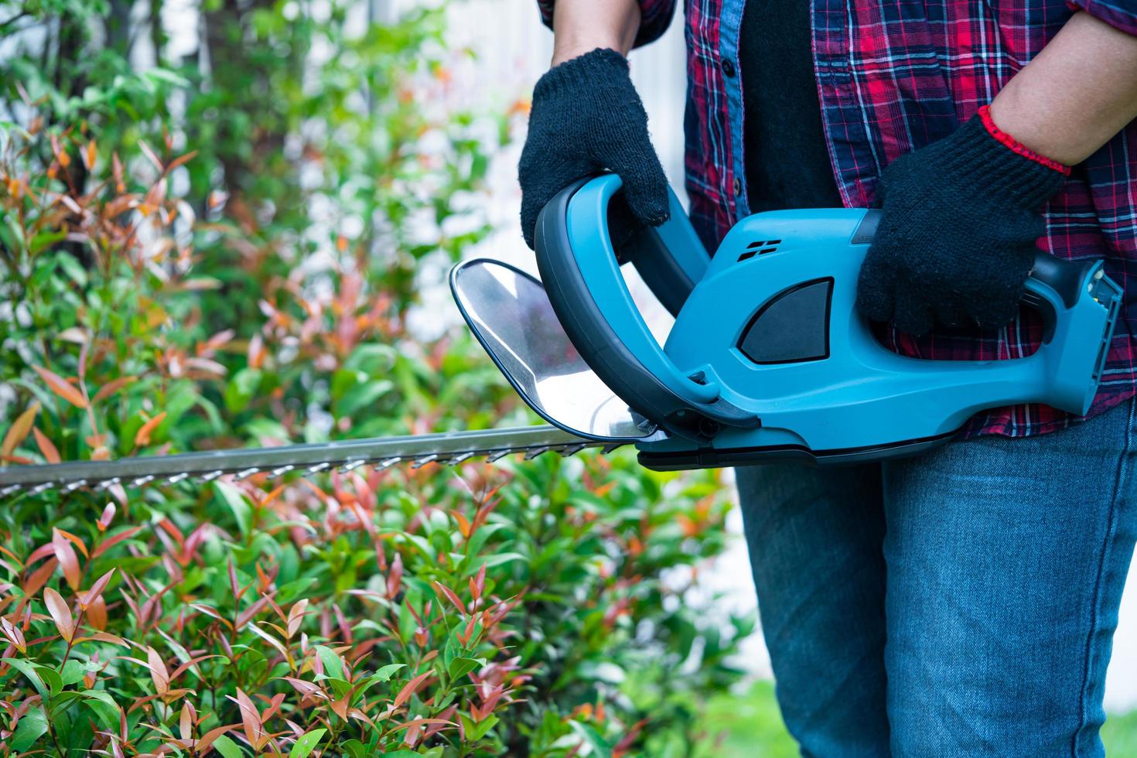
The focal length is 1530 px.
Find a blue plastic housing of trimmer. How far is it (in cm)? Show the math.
Position in the image: (787, 338)
Opposite edges: (459, 302), (1096, 379)
Span in pixels = sqrt((1096 - 459)^2 + (379 - 302)^2) = 642 px
Real span: about 42.8 cm
Distance = focal length * real span / span in pixels = 1530 * 42.8 / 642 = 102.0 cm
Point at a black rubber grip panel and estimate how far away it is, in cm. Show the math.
Position in the image: (609, 342)
Opposite edges: (536, 235), (694, 438)
Span in pixels = sqrt((694 - 536)^2 + (438 - 235)^2) = 257 px
Real span: about 16.9 cm
Distance = focal length * real span / span in pixels = 1530 * 16.9 / 257 = 100.6 cm
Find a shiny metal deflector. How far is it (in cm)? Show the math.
Position in the image: (539, 351)
Opposite edges: (459, 265), (619, 440)
Span in pixels = sqrt((619 - 459)^2 + (440 - 265)^2) = 237 px
Real span: about 17.0 cm
Distance = focal length * real span / span in pixels = 1530 * 17.0 / 237 = 109.7 cm
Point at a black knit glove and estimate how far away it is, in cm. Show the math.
Position in the image: (957, 232)
Opposite edges: (896, 327), (1014, 143)
Span in pixels = sqrt((1014 - 896)^2 + (327 - 143)^2) = 219 px
Real span: about 13.6 cm
Distance = focal length * real span / span in pixels = 1530 * 13.6 / 219 = 95.0 cm
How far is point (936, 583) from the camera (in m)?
1.020
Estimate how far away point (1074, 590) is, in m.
0.994
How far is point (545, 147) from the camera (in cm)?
106.3
